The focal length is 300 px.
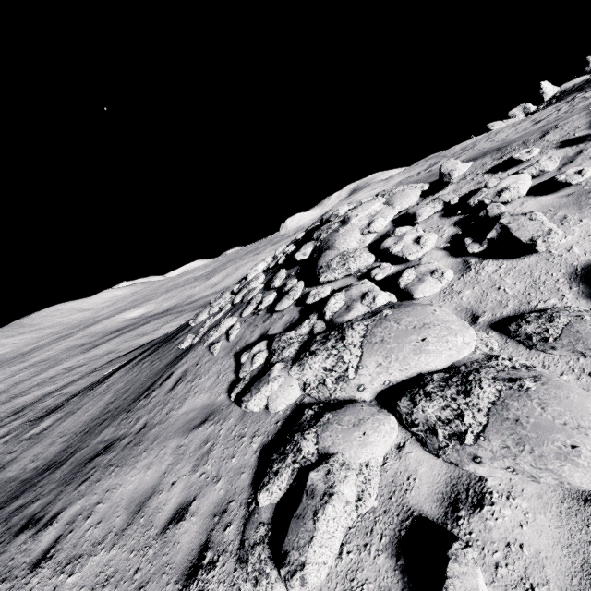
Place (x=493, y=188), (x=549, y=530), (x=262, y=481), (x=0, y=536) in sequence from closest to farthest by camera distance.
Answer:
(x=549, y=530) < (x=262, y=481) < (x=493, y=188) < (x=0, y=536)

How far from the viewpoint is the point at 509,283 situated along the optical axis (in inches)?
177

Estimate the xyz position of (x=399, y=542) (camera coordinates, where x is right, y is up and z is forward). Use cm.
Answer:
(98, -233, 279)

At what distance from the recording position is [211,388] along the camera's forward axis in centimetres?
745

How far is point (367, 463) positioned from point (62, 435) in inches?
599

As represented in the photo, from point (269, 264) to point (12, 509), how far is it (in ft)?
40.0

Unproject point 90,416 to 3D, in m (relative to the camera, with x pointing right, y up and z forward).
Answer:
(-9.03, -5.32, 13.05)

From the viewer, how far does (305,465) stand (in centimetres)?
375

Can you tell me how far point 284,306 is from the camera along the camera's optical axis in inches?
319

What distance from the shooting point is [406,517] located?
2910mm

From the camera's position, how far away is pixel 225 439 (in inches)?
214

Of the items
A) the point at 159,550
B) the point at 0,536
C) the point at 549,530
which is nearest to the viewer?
the point at 549,530

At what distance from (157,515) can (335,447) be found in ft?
11.2

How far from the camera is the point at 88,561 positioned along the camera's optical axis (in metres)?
4.81

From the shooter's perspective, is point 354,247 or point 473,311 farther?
point 354,247

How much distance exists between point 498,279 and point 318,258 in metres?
5.41

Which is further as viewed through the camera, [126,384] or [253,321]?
[126,384]

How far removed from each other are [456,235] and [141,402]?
10134mm

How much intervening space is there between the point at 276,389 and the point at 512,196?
5.98 metres

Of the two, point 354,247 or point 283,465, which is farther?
point 354,247

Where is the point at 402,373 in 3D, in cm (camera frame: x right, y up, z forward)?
(145, -106, 403)

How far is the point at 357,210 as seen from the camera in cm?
908

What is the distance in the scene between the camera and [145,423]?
26.6ft
